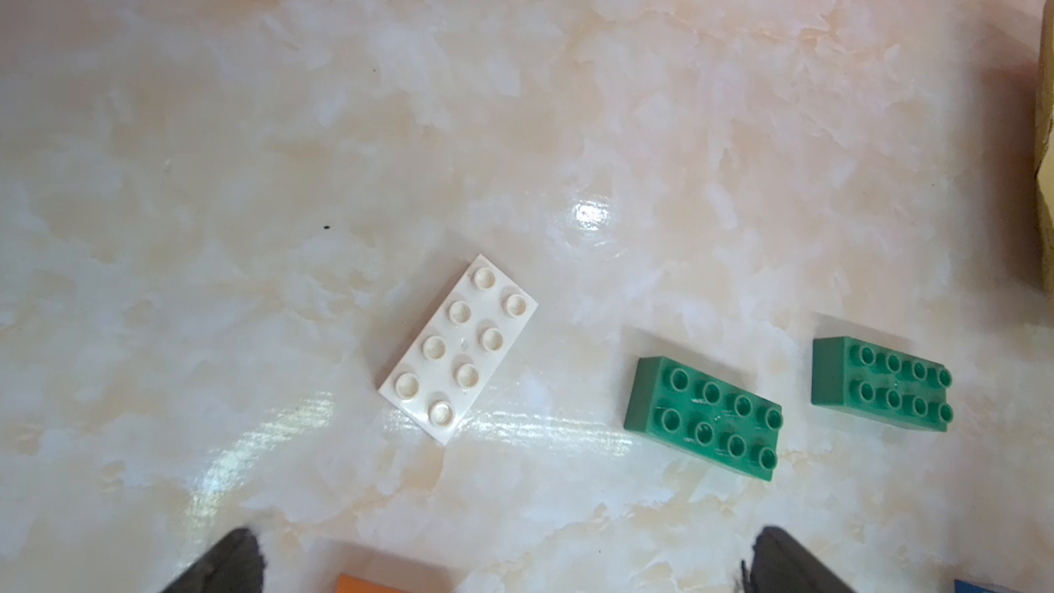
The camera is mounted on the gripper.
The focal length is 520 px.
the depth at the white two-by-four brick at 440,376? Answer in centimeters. 19.5cm
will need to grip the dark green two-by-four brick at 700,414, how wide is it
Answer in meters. 0.031m
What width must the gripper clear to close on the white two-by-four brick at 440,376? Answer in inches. 1.2in
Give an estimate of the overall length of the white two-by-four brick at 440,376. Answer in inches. 2.5in
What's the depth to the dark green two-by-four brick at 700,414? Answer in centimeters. 22.2cm
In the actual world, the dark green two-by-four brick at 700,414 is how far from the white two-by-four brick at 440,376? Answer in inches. 4.5in
